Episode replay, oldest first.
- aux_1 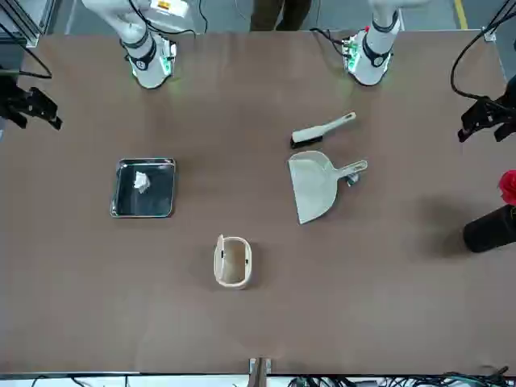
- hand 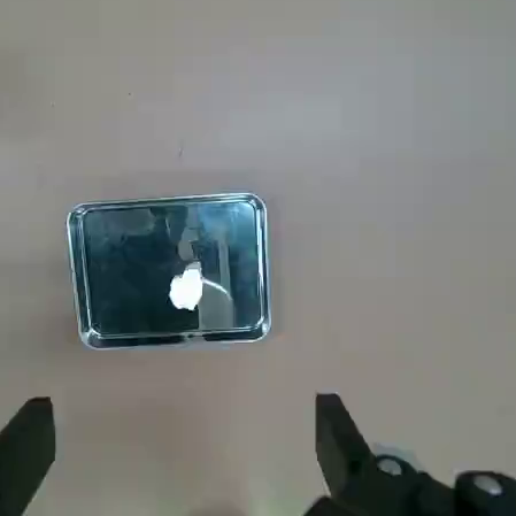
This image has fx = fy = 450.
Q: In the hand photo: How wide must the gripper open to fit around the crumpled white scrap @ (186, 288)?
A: 43 mm
